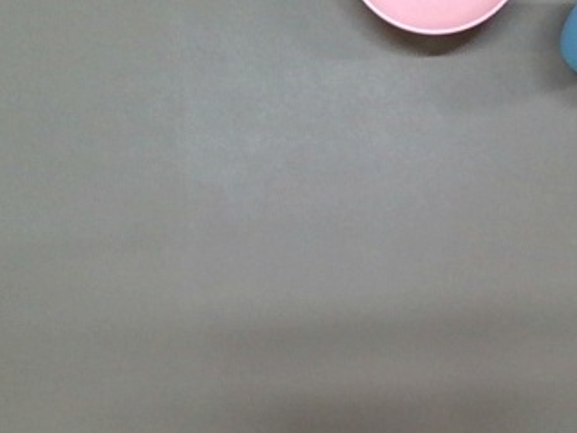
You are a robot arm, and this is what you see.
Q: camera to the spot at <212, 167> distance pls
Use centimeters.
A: Approximately 56.8 cm.
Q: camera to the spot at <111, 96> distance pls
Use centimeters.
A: Approximately 57.4 cm.
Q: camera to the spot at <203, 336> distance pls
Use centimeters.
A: Approximately 57.3 cm.
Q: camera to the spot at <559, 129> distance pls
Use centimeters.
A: Approximately 54.3 cm.
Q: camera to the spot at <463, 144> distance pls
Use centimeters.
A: Approximately 55.0 cm.
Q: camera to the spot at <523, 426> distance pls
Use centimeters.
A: Approximately 55.1 cm.
